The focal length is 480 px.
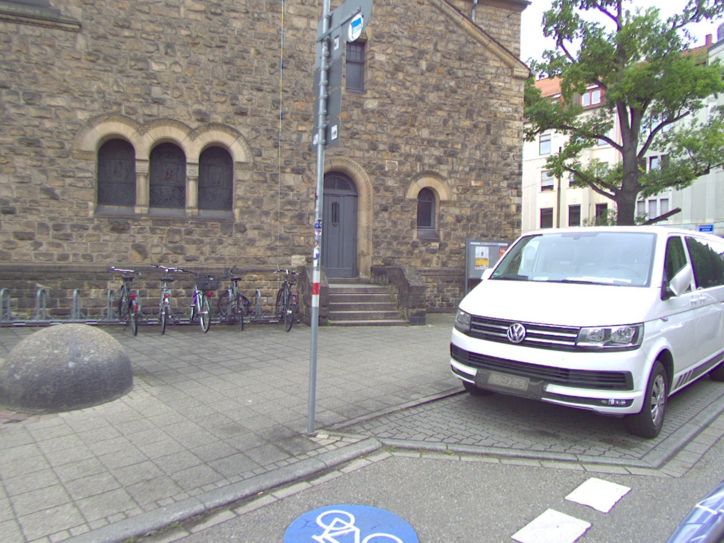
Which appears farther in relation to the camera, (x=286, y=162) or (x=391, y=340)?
(x=286, y=162)

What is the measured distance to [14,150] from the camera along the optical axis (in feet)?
29.2

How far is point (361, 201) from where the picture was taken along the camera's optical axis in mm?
12798

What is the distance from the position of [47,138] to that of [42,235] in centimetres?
187

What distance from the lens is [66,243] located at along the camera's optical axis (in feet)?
30.5

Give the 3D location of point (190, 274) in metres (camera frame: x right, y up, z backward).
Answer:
(-3.66, -0.07, -10.09)

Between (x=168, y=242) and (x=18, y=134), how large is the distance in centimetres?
346

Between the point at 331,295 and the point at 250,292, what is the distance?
1.81 m

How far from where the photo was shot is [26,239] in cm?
905

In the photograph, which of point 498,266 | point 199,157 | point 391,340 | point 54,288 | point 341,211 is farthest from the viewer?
point 341,211

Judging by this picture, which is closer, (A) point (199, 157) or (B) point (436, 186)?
(A) point (199, 157)

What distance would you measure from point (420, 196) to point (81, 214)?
9609mm

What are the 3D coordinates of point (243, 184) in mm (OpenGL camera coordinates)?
(-2652, 1871, -10570)

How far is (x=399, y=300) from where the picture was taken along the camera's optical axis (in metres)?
11.1

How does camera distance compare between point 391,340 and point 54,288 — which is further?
point 54,288

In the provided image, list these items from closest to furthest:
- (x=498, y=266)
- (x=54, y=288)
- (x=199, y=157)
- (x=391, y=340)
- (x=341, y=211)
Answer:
1. (x=498, y=266)
2. (x=391, y=340)
3. (x=54, y=288)
4. (x=199, y=157)
5. (x=341, y=211)

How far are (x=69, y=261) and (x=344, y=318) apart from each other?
5761 mm

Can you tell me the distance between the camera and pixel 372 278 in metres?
12.7

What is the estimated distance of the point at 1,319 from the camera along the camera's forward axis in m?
8.61

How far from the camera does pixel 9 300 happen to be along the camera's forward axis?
883 centimetres

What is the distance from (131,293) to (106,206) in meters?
2.90

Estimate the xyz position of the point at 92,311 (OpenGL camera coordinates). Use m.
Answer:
(-5.43, -0.78, -9.38)

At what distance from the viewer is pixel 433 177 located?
13.5 metres
